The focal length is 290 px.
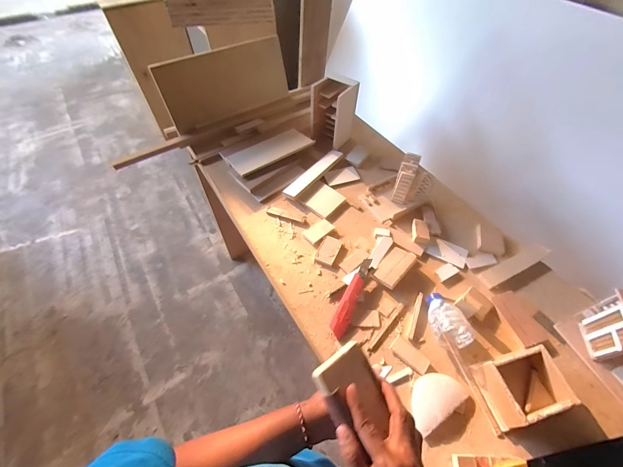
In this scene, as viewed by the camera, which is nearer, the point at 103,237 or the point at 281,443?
the point at 281,443

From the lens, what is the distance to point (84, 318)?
1.41 meters

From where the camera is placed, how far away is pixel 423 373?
1.671 ft

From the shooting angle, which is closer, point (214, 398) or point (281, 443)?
point (281, 443)

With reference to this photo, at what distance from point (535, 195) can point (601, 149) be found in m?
0.21

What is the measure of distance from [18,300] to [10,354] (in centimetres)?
27.8

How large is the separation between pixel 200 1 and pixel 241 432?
160.6 cm

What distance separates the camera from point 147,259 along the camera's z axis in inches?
62.15

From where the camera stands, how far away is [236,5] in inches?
51.82

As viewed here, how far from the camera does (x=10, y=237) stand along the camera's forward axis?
5.158ft

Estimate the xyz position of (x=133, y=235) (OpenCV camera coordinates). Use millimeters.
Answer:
(-1015, 11, 1639)

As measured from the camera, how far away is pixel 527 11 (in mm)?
969

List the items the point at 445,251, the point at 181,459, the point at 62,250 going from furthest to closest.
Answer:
the point at 62,250 → the point at 445,251 → the point at 181,459

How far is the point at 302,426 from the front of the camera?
13.02 inches

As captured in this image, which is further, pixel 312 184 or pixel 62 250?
pixel 62 250

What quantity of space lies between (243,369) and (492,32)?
1.69 m

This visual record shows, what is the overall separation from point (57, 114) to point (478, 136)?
247.6 cm

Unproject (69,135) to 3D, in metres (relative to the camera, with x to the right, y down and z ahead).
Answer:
(-1.606, -0.648, 1.906)

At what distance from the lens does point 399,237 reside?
68.2 centimetres

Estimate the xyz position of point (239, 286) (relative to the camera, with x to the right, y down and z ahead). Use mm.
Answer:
(-381, 278, 1511)

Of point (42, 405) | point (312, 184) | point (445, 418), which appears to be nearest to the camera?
point (445, 418)

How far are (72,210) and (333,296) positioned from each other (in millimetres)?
1869

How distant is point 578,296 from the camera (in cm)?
61.9
